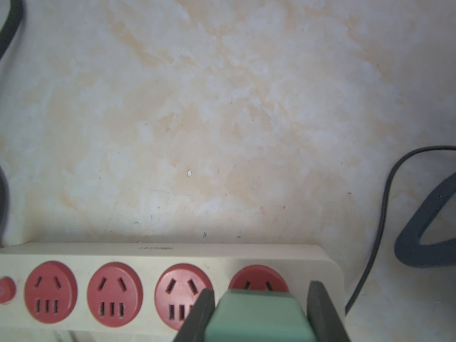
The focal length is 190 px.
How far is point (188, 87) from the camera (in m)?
0.131
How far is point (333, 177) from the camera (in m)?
0.121
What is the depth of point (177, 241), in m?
0.131
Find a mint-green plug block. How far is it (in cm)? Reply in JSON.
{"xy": [260, 316], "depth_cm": 6.8}
